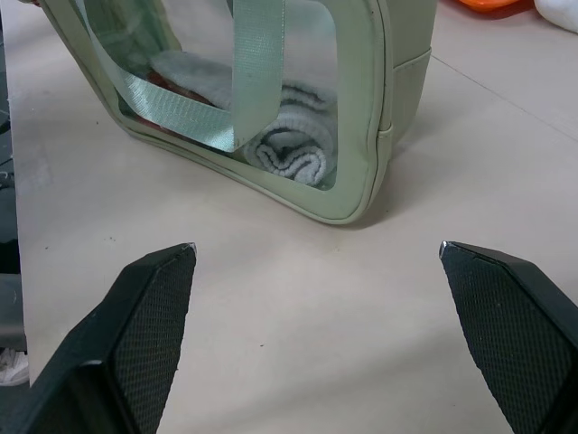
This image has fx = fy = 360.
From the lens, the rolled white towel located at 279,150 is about 24.0 cm away.
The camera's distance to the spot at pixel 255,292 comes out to 21.4 cm.
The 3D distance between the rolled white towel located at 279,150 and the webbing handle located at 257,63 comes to 6.8 cm.
